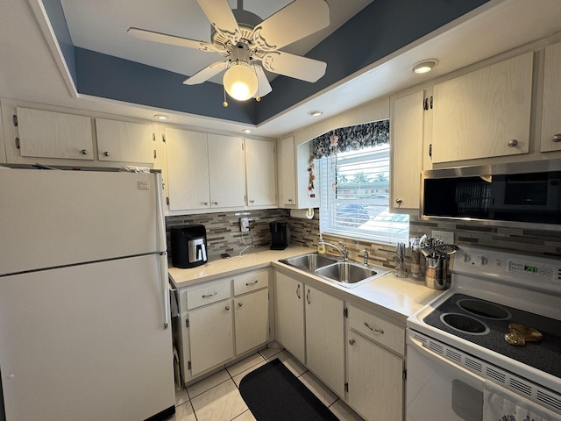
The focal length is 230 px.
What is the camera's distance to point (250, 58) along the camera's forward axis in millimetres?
1071

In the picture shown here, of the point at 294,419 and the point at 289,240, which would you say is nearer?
the point at 294,419

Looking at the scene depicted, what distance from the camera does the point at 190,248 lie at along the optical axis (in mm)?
2004

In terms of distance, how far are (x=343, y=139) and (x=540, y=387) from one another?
186cm

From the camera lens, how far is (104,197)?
1.32 m

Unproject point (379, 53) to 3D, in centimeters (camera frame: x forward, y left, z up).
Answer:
(120, -52, 83)

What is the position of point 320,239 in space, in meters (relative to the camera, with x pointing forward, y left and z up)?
(2.47, -0.43, -0.31)

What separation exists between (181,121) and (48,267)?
1369mm

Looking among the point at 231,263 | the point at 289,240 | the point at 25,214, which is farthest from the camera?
the point at 289,240

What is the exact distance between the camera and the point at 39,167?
1.33m

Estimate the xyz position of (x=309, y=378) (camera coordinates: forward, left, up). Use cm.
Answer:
(188, -24, -137)

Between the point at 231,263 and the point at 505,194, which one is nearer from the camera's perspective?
the point at 505,194

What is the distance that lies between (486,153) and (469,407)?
1132 mm

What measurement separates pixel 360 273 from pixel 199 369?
153 cm

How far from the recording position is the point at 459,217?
1.19m

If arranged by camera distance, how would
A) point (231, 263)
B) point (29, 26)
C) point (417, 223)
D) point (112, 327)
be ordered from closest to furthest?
point (29, 26) < point (112, 327) < point (417, 223) < point (231, 263)

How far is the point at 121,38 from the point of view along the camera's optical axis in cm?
149

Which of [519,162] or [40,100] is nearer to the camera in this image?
[519,162]

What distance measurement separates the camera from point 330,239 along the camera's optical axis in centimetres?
239

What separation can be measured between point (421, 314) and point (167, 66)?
7.87ft

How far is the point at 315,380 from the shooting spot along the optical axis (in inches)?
73.0

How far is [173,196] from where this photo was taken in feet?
6.59

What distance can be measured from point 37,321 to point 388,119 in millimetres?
2409
